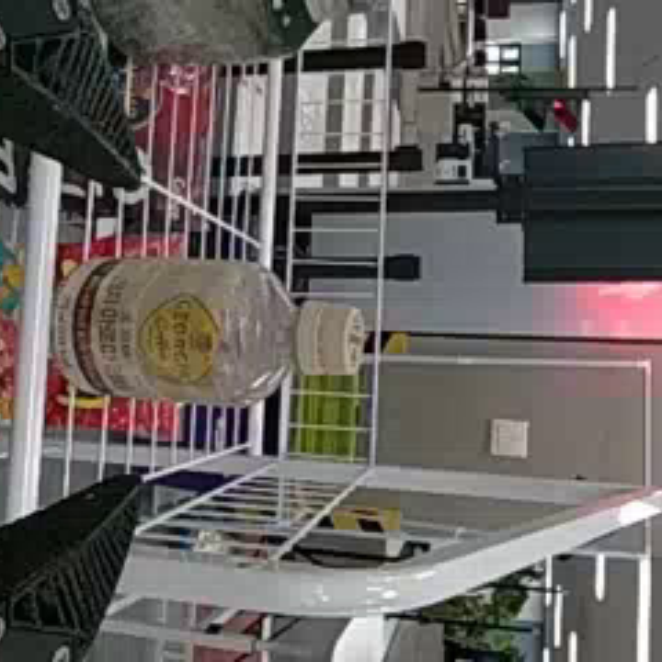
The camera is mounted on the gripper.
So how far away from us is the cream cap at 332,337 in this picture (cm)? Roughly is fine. 24
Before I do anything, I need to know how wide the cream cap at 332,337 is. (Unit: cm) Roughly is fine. 3
